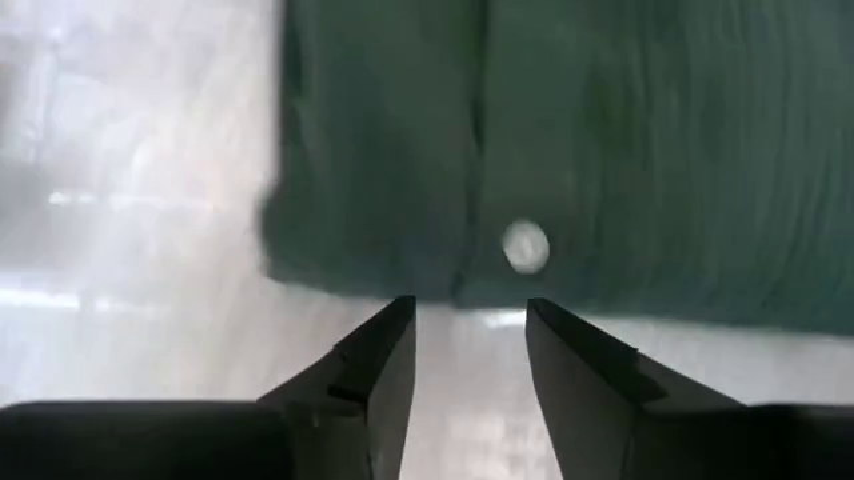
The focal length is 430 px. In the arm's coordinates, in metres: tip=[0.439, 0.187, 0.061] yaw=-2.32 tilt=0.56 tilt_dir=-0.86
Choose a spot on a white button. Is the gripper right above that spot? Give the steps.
White button: at (526, 240)
Spot straight below the gripper: (445, 320)
Gap right in the picture ≈ 0.026 m
Gap up in the picture ≈ 0.027 m
Picture right, in the arm's axes = (cos(yaw), sin(yaw)) = (cos(-2.32), sin(-2.32)) = (-0.681, -0.732)
Picture up, in the arm's axes = (-sin(yaw), cos(yaw)) = (0.732, -0.681)
Move = gap right × picture right + gap up × picture up = 0.026 × (-0.681, -0.732) + 0.027 × (0.732, -0.681) = (0.002, -0.037) m
Target = tip + move = (0.439, 0.187) + (0.002, -0.037) = (0.441, 0.150) m
Distance to move = √(0.002² + (-0.037)²) = 0.037 m
Lined up (within 0.02 m)? 0.037 ≥ 0.02, so no
